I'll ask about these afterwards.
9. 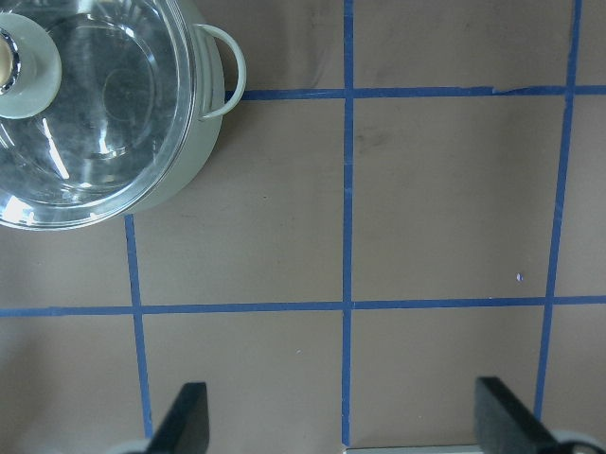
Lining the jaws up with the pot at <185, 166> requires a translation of 11.6 cm to the left and 9.0 cm up.
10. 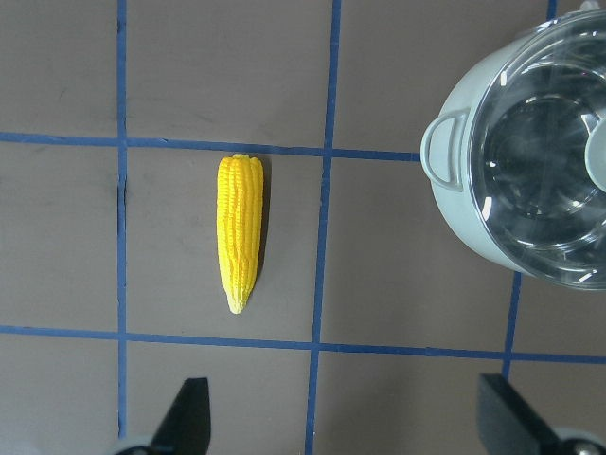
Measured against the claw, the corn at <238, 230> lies left.
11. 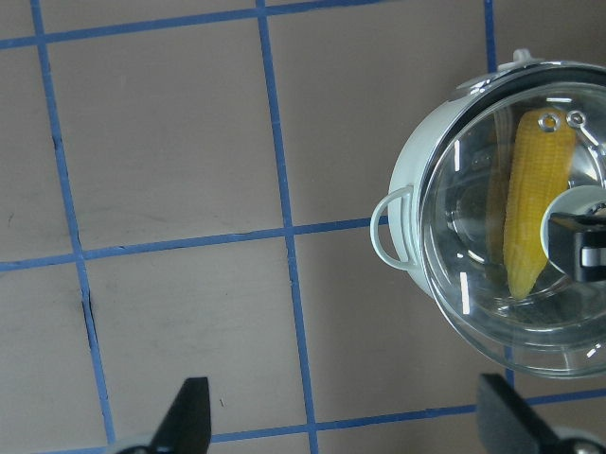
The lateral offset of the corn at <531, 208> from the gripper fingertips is 19.5 cm to the right.
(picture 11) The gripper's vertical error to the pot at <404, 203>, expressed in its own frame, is 5.5 cm up.
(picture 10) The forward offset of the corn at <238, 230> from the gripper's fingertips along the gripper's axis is 32.4 cm.
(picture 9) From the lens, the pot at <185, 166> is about 37.6 cm away.
